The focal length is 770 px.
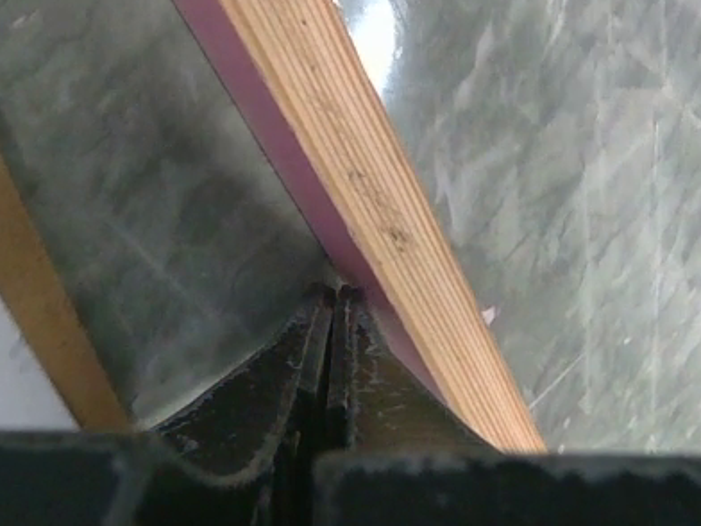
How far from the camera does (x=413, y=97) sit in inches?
5.88

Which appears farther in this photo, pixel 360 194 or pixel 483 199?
pixel 483 199

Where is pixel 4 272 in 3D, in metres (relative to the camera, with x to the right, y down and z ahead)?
(-0.051, 0.001, 0.116)

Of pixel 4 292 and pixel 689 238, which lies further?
pixel 689 238

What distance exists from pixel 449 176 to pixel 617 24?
56 millimetres

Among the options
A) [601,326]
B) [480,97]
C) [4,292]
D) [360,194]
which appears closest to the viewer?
[4,292]

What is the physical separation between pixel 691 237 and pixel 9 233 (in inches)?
7.19

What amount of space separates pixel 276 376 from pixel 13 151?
53 mm

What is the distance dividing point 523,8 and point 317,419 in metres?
0.106

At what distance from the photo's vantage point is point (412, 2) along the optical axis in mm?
141

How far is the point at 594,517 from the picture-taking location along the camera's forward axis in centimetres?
3.2

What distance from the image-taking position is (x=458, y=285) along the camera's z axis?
6.14 inches

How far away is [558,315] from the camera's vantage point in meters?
0.198

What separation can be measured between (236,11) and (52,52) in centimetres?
2.7

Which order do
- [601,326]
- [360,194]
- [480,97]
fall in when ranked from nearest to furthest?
[360,194]
[480,97]
[601,326]

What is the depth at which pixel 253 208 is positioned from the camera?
13.9cm

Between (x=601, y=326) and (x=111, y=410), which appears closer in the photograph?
(x=111, y=410)

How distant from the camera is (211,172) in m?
0.132

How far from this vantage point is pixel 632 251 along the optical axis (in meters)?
0.207

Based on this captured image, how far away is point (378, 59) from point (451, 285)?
0.153ft

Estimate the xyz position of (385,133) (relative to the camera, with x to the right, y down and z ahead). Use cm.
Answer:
(0.6, -2.3, 13.5)

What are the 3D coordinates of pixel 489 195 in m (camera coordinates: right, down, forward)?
(0.031, -0.015, 0.170)

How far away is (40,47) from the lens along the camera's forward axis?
11.0cm
